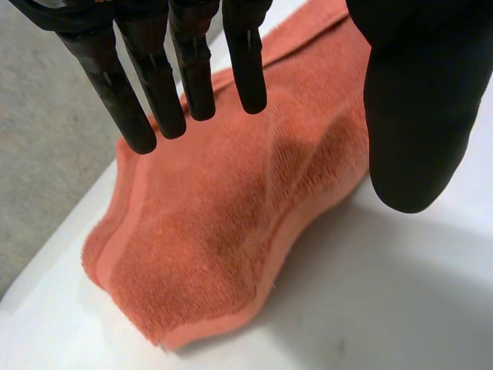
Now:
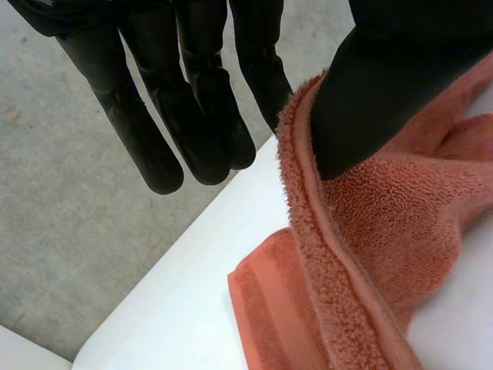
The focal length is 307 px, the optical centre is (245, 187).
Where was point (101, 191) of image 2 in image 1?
[2, 98]
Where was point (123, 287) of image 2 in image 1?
[52, 217]
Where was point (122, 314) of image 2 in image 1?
[52, 245]
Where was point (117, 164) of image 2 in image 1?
[20, 63]
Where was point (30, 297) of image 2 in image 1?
out of view
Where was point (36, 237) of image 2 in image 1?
out of view
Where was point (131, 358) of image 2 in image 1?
[56, 281]
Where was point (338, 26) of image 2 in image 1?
out of view
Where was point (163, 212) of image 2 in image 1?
[91, 127]
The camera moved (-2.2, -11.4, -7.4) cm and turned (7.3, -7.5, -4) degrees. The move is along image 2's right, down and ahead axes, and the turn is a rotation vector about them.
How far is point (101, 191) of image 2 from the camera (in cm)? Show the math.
Match in image 1: (2, 98)
Lens distortion: small
With the camera's turn undone = (2, 98) rotated by (-7.3, 7.5, 4) degrees = (72, 131)
Parallax in y = 131 - 191 = -60 px
Pixels from centre = 131 - 187 = -56 px
Depth = (focal length · move down - pixels from centre · move ahead) / parallax = (307 · (-11.4) - (-56) · (-7.4)) / (-60) = (-3499.8 - 414.4) / (-60) = -3914.2 / (-60) = 65.2 cm
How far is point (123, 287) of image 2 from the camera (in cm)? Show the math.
Match in image 1: (52, 217)
Lens distortion: small
With the camera's turn undone = (52, 217) rotated by (-7.3, 7.5, 4) degrees = (99, 242)
Parallax in y = 242 - 287 = -45 px
Pixels from centre = 242 - 187 = 55 px
Depth = (focal length · move down - pixels from centre · move ahead) / parallax = (307 · (-11.4) - 55 · (-7.4)) / (-45) = (-3499.8 - (-407)) / (-45) = -3092.8 / (-45) = 68.7 cm
